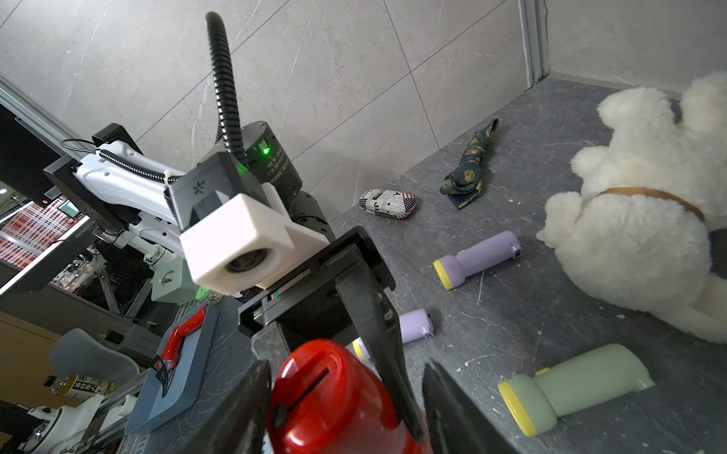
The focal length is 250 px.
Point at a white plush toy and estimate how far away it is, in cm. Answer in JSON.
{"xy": [627, 232], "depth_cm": 23.8}
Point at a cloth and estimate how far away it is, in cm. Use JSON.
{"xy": [460, 188], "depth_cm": 49.8}
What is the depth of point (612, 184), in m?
0.28
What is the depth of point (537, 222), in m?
0.39
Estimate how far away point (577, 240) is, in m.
0.26
